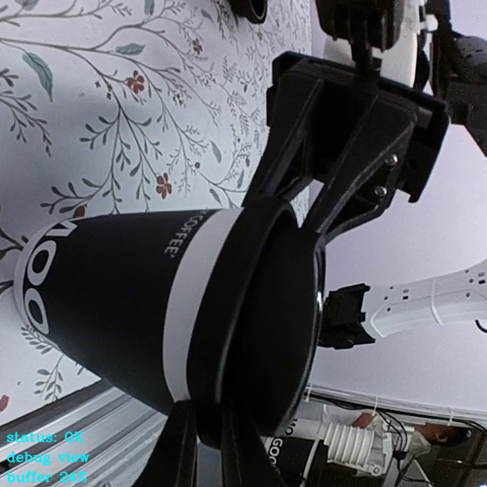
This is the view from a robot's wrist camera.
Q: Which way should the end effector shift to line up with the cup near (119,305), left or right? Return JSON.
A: {"result": "left"}
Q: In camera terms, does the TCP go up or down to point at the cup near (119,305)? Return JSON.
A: {"result": "up"}
